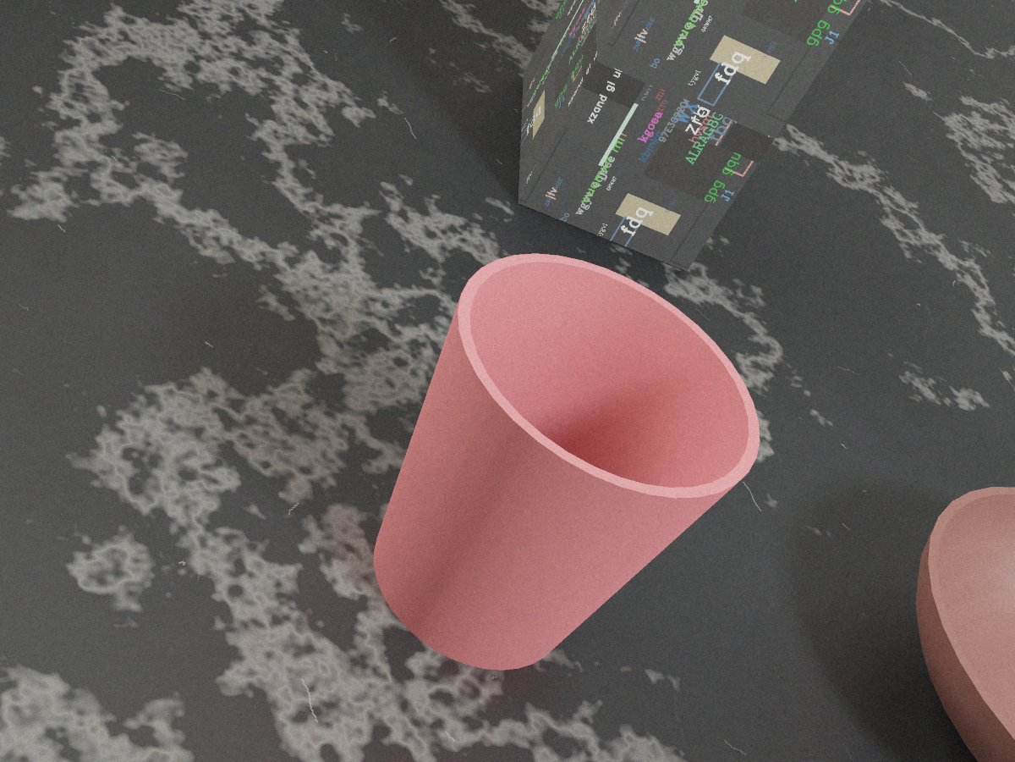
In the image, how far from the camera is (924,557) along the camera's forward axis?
17.61 inches

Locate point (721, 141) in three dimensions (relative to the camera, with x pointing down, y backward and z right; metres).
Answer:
(-0.083, -0.535, 0.074)

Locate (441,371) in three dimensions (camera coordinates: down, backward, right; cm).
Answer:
(-0.2, -35.6, -1.5)

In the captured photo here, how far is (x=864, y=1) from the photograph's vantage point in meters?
0.500

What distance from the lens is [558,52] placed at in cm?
57.8

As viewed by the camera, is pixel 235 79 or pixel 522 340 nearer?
pixel 522 340

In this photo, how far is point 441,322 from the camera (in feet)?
1.589

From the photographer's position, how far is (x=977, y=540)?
48.7 cm

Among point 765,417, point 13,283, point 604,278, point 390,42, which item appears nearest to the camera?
point 604,278

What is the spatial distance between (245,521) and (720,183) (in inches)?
9.26

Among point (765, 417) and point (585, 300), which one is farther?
point (765, 417)

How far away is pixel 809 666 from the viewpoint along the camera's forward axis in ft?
1.455

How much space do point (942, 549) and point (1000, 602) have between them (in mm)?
39

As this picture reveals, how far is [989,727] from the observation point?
16.02 inches

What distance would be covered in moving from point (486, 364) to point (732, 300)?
7.93 inches

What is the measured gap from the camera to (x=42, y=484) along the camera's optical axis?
37.0 centimetres

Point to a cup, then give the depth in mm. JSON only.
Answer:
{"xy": [526, 507], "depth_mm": 342}

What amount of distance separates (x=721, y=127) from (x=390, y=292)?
0.439 feet
